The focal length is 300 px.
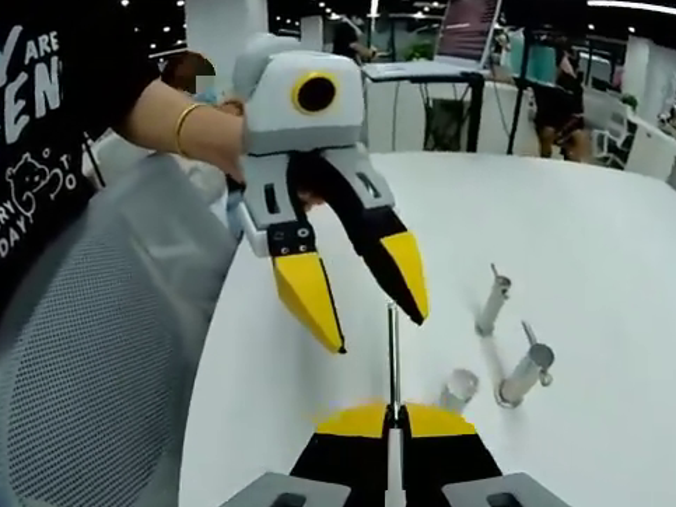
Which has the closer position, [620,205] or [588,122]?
[620,205]

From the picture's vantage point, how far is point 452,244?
1.081 feet

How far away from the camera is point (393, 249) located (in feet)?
0.47

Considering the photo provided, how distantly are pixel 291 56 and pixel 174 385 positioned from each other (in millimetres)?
285

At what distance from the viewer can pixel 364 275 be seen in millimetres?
305

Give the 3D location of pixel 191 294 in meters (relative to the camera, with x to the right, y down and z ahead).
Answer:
(-0.169, 0.044, 0.305)

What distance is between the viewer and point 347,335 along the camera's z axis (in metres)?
0.25

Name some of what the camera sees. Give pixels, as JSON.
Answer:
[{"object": "thin cotter pin", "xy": [393, 359]}]

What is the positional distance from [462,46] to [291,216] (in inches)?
28.30

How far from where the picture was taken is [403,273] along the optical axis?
138 millimetres

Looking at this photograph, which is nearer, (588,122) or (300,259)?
(300,259)

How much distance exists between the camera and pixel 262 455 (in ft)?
0.57

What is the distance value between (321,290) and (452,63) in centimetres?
76.6

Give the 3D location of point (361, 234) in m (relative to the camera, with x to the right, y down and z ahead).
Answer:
(0.013, -0.010, 0.158)

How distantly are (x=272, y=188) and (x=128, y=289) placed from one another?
0.19 m

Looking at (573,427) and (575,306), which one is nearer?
(573,427)

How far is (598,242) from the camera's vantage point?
0.30m

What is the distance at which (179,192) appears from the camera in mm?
331
